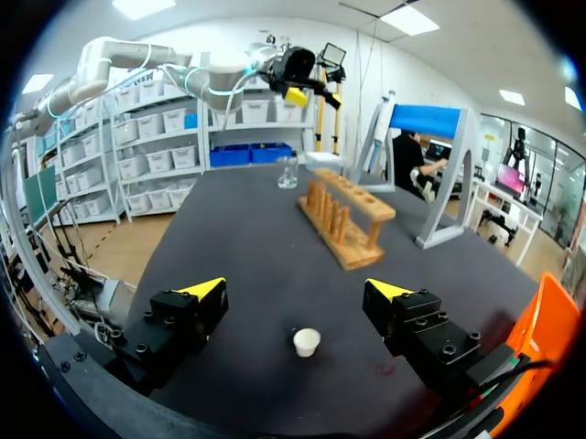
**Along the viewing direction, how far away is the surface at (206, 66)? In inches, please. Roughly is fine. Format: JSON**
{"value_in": 52}

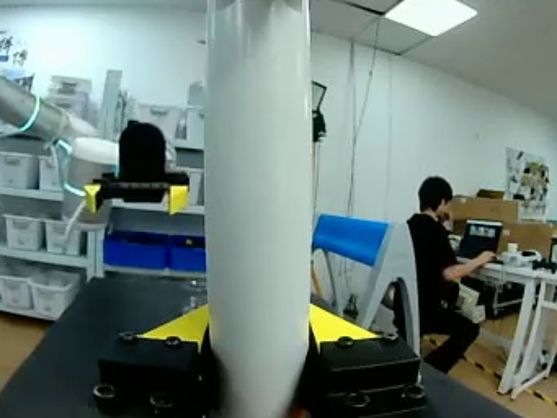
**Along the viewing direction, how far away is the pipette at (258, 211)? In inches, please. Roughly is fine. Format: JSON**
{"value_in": 3}

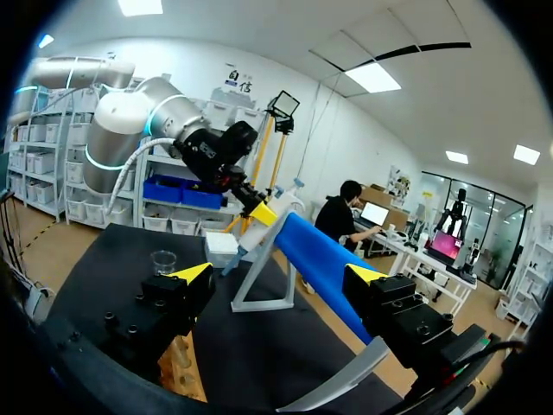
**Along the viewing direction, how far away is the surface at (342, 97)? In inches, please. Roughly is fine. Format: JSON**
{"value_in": 106}

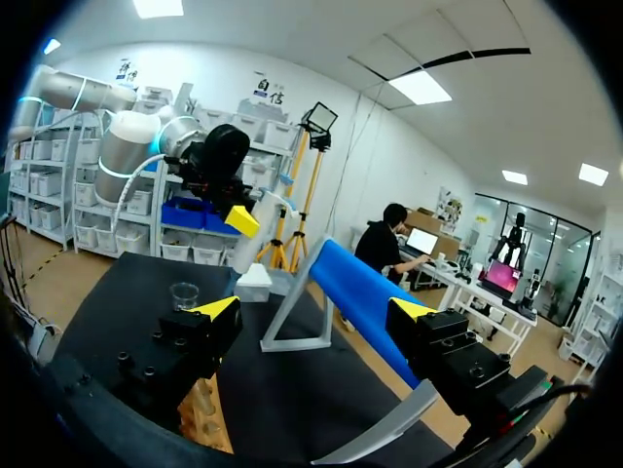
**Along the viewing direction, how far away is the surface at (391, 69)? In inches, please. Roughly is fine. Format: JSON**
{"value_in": 65}

